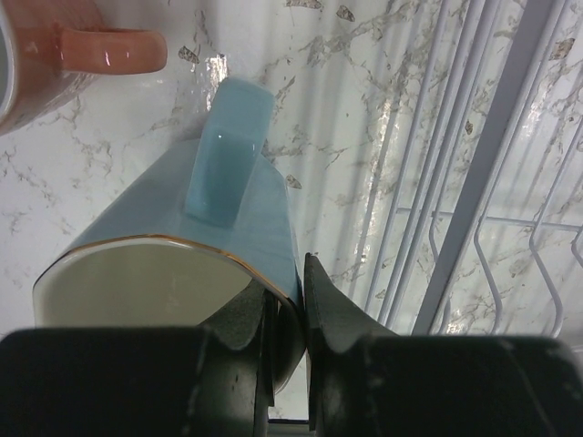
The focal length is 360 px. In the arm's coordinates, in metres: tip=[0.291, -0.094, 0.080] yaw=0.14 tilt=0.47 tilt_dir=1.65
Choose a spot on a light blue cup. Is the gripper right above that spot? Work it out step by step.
Light blue cup: at (138, 219)
Where the gripper would land: (292, 264)
Offset right in the picture ≈ -0.046 m
Offset up in the picture ≈ 0.035 m
Picture right, in the arm's axes = (cos(yaw), sin(yaw)) = (cos(0.14), sin(0.14)) = (0.990, 0.140)
Picture up, in the arm's axes = (-sin(yaw), cos(yaw)) = (-0.140, 0.990)
Move = offset right × picture right + offset up × picture up = -0.046 × (0.990, 0.140) + 0.035 × (-0.140, 0.990) = (-0.050, 0.028) m
Goal = tip + move = (0.291, -0.094) + (-0.050, 0.028) = (0.241, -0.066) m
Distance to move = √((-0.050)² + 0.028²) = 0.057 m
Lined up (within 0.02 m)? 0.057 ≥ 0.02, so no
